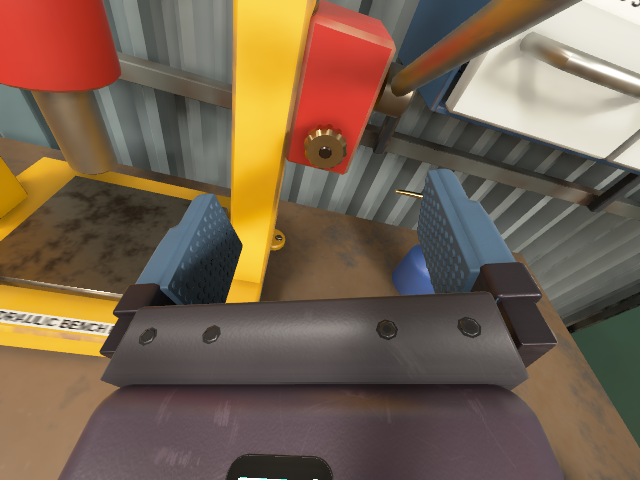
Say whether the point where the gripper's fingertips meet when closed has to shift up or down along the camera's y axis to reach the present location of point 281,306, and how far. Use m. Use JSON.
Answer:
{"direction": "down", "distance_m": 0.031}

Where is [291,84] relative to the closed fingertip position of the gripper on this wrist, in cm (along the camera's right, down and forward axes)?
(-1.8, -8.2, 3.1)

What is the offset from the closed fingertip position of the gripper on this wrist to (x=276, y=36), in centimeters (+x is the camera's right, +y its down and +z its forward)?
(-2.4, -9.8, 1.3)

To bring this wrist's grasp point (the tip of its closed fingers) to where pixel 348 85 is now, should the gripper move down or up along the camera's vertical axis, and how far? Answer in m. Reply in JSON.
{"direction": "up", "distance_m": 0.081}

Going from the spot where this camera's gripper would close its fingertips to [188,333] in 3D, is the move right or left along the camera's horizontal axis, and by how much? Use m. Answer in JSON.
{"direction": "left", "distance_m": 0.034}

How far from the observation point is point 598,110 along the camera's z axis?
0.223 meters

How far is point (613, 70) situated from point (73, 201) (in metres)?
0.514

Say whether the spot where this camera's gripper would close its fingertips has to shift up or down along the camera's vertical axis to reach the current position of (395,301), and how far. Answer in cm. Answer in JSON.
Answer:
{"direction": "down", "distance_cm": 2.8}

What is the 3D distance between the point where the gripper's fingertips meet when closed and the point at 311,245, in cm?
34.7

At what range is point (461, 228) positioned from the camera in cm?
8.6

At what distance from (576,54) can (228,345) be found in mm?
251

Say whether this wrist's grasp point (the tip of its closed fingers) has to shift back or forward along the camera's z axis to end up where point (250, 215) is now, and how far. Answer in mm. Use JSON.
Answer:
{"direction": "forward", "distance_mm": 113}

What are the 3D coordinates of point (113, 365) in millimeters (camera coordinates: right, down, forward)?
(-51, 31, 65)

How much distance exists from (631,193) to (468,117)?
647mm

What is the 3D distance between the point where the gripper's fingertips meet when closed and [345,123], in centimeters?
8.2

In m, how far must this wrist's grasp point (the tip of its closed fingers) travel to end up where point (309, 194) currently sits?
0.507

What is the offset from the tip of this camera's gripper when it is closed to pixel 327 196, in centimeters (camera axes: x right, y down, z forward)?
(1.7, -9.0, 49.8)

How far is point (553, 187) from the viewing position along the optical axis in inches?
21.07

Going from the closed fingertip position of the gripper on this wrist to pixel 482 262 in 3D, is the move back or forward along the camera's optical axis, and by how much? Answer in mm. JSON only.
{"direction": "back", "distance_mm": 55}

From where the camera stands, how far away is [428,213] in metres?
0.113
